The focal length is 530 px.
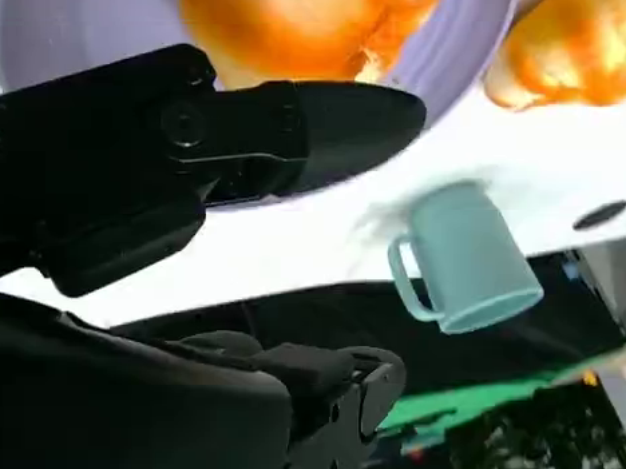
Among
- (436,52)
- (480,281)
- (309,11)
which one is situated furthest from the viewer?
(480,281)

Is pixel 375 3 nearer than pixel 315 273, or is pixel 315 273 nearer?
pixel 375 3

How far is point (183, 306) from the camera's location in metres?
0.457

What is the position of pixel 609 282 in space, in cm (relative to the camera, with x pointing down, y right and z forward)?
(18.5, 112.6, 199.8)

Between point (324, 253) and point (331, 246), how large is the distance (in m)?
0.010

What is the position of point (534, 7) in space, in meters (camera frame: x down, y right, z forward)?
(-0.108, 0.105, 0.255)

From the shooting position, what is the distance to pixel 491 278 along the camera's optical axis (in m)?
0.366

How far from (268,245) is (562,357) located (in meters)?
0.753

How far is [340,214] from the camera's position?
38.7 cm

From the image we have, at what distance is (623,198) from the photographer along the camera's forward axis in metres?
0.534

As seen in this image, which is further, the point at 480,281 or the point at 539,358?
the point at 539,358

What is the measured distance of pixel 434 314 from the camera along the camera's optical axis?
38.0 cm

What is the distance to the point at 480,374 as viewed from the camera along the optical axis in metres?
0.870

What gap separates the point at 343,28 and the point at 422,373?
74.0cm

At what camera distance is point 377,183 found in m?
0.363

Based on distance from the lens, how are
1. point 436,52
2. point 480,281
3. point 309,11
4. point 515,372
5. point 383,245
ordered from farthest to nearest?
1. point 515,372
2. point 383,245
3. point 480,281
4. point 436,52
5. point 309,11

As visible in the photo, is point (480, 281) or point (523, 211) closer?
point (480, 281)

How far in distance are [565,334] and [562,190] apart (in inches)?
23.17

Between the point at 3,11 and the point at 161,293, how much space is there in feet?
0.903

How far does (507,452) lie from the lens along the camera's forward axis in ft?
12.901

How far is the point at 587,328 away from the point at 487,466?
3.385m

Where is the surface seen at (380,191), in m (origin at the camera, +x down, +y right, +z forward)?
(-0.030, 0.047, 0.374)

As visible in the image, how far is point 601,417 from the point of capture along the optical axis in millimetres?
3789
